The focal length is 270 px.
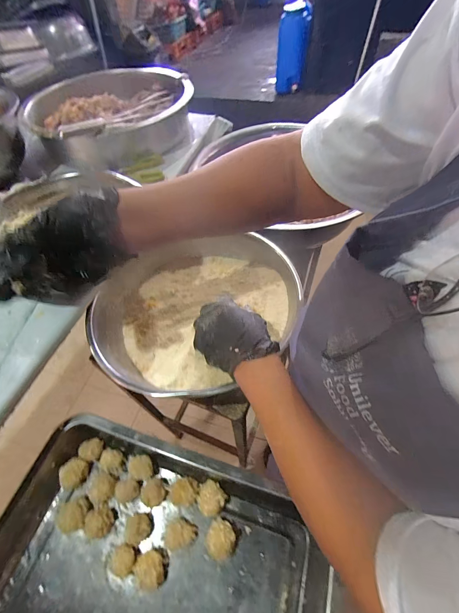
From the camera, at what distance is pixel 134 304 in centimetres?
48.7

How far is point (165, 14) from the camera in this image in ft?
6.245

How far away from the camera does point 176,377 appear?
0.396 metres

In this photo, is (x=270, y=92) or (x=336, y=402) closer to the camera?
(x=336, y=402)

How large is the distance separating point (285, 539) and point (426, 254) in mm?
359

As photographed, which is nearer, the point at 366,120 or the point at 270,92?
the point at 366,120

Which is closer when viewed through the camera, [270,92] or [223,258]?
[223,258]

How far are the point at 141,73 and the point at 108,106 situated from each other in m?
0.160

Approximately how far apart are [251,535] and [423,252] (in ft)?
1.217

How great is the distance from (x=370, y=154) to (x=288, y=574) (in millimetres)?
450

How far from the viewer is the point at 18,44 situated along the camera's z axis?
1.219 m

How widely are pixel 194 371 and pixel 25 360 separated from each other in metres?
0.211

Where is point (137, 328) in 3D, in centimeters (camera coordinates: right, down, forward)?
(-15.8, 3.8, 46.6)

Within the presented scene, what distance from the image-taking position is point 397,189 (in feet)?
0.832

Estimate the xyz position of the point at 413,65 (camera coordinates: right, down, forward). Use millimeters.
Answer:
(120, -156, 181)

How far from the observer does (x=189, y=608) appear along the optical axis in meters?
0.306

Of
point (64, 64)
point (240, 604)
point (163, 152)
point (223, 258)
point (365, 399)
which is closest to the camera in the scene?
point (365, 399)

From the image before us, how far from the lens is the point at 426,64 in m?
0.177

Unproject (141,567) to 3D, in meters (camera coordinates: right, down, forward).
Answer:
(-0.101, 0.299, 0.308)

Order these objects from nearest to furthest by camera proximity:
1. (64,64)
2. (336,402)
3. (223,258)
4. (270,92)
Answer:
(336,402), (223,258), (64,64), (270,92)

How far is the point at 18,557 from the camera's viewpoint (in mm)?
336

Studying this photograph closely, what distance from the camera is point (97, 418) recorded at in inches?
15.19

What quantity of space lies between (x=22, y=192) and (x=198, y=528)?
54.2 cm
